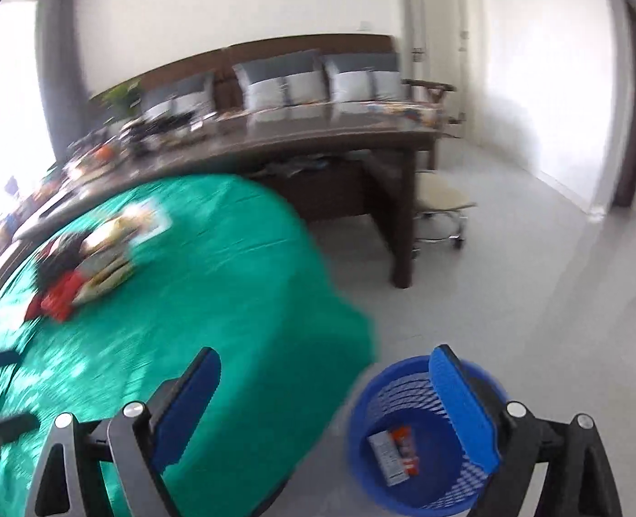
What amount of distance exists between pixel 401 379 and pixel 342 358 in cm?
25.0

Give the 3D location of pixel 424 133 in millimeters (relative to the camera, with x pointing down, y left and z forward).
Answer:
(-314, -261, 614)

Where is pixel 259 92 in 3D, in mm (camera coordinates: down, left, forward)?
(-1182, 416, 1710)

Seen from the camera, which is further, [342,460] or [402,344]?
[402,344]

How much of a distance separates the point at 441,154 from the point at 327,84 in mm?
1059

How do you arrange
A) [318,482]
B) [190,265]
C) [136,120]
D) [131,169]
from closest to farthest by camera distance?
[190,265]
[318,482]
[131,169]
[136,120]

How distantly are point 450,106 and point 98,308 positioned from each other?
3.212 meters

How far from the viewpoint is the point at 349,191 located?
1.032 meters

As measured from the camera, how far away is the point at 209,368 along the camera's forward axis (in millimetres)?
100

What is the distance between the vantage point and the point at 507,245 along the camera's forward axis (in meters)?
1.043

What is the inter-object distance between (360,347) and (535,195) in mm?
1930

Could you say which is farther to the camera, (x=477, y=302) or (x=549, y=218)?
(x=549, y=218)

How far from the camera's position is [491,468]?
5.0 cm

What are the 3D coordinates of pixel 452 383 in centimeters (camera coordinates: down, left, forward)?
(4.4, -4.9, 8.5)

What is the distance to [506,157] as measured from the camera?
2064 mm

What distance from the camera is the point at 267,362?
201 mm

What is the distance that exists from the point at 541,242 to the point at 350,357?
1.327 m

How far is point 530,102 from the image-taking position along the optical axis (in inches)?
61.94

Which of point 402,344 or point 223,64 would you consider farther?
point 223,64

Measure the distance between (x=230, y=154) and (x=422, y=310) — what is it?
69.0cm

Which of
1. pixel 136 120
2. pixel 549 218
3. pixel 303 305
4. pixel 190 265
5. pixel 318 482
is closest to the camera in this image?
pixel 303 305

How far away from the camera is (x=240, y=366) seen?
194mm

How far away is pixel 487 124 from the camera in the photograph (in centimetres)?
216.5
